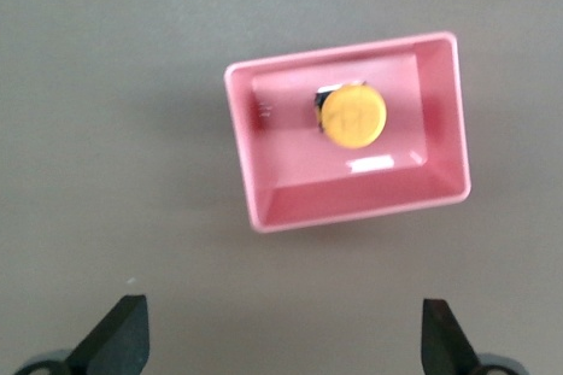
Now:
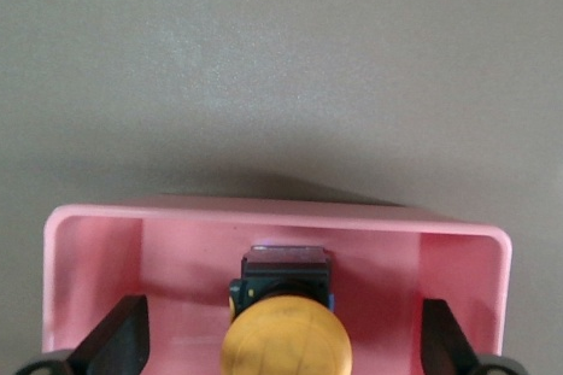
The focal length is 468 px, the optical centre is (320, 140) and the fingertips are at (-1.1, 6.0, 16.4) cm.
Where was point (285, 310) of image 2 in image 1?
[348, 89]
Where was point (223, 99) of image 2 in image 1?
[282, 6]
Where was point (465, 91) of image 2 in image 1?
out of view
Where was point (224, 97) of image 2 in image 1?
[283, 5]
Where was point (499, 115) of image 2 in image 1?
out of view
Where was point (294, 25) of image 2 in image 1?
out of view
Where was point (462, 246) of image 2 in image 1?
[434, 58]
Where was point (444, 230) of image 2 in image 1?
[418, 40]
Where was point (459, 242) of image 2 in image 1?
[433, 57]
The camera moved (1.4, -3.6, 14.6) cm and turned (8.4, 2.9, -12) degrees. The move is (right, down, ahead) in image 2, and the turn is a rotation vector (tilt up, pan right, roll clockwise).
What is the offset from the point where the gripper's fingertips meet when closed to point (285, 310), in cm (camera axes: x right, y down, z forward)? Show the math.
Match in image 1: (348, 89)
Lens distortion: small
Corrected for the turn = (348, 89) rotated by (-8.4, -2.9, 12) degrees = (327, 162)
Shift in y = 162 − 310 = -148 px
Pixels from centre = 162 − 140 = 22 px
Depth = (focal length × move down − pixels from centre × move ahead) / shift = (468 × (-3.6) − 22 × 14.6) / (-148) = (-1684.8 − 321.2) / (-148) = -2006 / (-148) = 13.6 cm
Right of the camera = (x − centre x) × depth / focal length = (285 − 320) × 13.6 / 468 = -1.0 cm
Down from the camera = (y − centre y) × depth / focal length = (310 − 140) × 13.6 / 468 = 4.9 cm
Offset = (right, down, depth) − fingertips = (-1.0, 4.9, 13.6) − (-1.1, 6.0, 16.4) = (0.1, -1.1, -2.8) cm
Is that point where the fingertips would close? maybe
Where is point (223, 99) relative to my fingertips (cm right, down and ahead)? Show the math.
Match in image 1: (282, 6)
Lens distortion: small
Corrected for the turn = (282, 6) rotated by (-8.4, -2.9, 12) degrees = (281, 70)
Shift in x = 281 − 223 = 58 px
Pixels from centre = 281 − 320 = -39 px
Depth = (focal length × move right − pixels from centre × move ahead) / shift = (468 × 1.4 − (-39) × 14.6) / 58 = (655.2 − (-569.4)) / 58 = 1224.6 / 58 = 21.1 cm
Right of the camera = (x − centre x) × depth / focal length = (223 − 320) × 21.1 / 468 = -4.4 cm
Down from the camera = (y − centre y) × depth / focal length = (99 − 140) × 21.1 / 468 = -1.8 cm
Offset = (right, down, depth) − fingertips = (-4.4, -1.8, 21.1) − (-1.1, 6.0, 16.4) = (-3.3, -7.8, 4.7) cm
Is that point where the fingertips would close? no
